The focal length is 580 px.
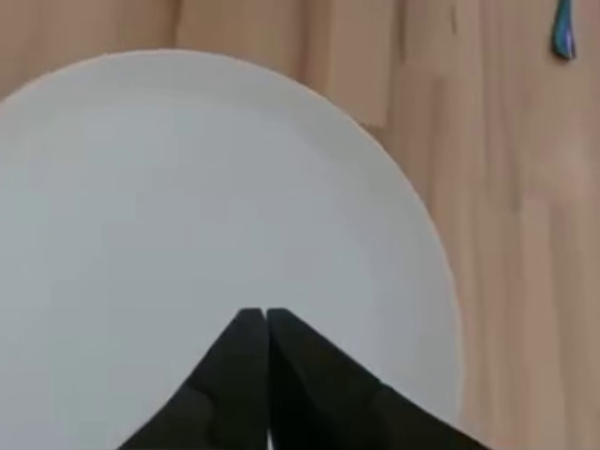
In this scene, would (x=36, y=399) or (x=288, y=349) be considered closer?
(x=288, y=349)

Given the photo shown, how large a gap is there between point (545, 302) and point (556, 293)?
0.011m

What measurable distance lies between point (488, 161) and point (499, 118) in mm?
36

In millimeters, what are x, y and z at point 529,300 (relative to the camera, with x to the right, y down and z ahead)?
(134, 45, 365)

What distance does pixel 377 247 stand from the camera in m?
0.317

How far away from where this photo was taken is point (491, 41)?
1.389 feet

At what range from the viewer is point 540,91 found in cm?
42.7

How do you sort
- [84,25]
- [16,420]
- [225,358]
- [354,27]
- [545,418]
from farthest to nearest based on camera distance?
1. [354,27]
2. [545,418]
3. [84,25]
4. [16,420]
5. [225,358]

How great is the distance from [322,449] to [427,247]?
0.255 meters

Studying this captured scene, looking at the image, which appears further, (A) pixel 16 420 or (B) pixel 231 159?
(B) pixel 231 159

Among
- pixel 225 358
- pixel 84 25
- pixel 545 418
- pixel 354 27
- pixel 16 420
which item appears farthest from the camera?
pixel 354 27

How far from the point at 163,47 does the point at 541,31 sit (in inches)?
11.25

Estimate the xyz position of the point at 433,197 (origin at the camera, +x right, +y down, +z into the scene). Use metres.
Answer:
(0.077, -0.016, 0.359)

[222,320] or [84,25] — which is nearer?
[222,320]

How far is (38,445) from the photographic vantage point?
227 millimetres

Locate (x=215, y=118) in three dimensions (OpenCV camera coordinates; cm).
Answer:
(-4.5, -5.6, 30.3)

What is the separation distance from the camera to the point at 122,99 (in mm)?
281

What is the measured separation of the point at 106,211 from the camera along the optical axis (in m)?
0.268

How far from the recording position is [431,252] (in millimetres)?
316

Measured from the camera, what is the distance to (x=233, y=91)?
30.5 centimetres

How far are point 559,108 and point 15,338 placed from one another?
1.248ft

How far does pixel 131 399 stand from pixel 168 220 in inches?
3.38

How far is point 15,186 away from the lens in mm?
250
